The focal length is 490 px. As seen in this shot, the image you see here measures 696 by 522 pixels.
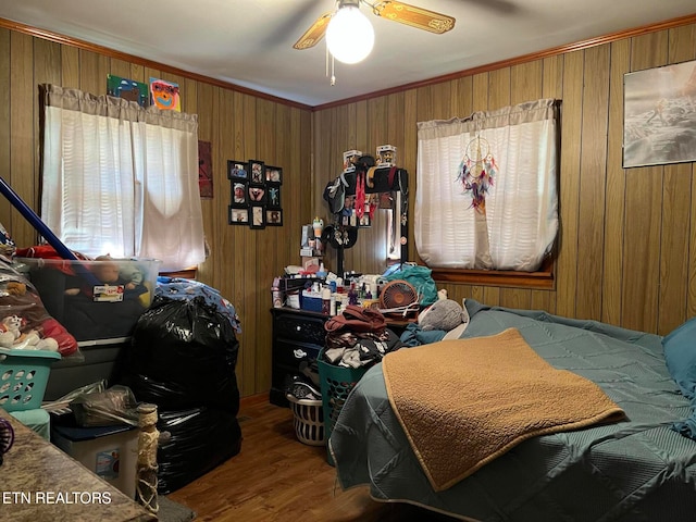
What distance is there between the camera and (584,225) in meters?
2.86

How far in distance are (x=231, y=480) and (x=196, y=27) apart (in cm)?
239

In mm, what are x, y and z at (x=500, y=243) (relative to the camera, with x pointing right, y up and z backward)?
(961, 113, -3105)

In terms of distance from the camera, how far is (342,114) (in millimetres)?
4027

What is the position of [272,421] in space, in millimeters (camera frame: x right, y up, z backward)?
(-522, -1107, -3408)

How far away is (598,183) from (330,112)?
7.20ft

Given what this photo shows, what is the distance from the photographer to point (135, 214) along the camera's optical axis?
3.05m

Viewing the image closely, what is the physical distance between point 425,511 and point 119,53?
3040 millimetres

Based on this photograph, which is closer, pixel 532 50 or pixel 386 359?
pixel 386 359

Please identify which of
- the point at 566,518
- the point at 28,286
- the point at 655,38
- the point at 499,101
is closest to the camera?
the point at 566,518

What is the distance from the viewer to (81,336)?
8.00 ft

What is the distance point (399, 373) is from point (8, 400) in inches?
57.7

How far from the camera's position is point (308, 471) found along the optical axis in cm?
268

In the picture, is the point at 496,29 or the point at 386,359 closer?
the point at 386,359

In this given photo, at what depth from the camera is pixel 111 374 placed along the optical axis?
8.55 ft

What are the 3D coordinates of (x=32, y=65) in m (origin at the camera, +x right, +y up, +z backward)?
(-1.70, 1.05, -2.66)

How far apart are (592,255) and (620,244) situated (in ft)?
0.51

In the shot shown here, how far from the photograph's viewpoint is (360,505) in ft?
7.74

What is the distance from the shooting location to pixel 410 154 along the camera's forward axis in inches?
142

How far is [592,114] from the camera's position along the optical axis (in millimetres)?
2807

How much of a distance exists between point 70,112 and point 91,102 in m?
0.14

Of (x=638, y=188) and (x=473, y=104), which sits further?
(x=473, y=104)

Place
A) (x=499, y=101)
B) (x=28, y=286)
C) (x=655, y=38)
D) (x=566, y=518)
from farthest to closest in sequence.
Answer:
1. (x=499, y=101)
2. (x=655, y=38)
3. (x=28, y=286)
4. (x=566, y=518)
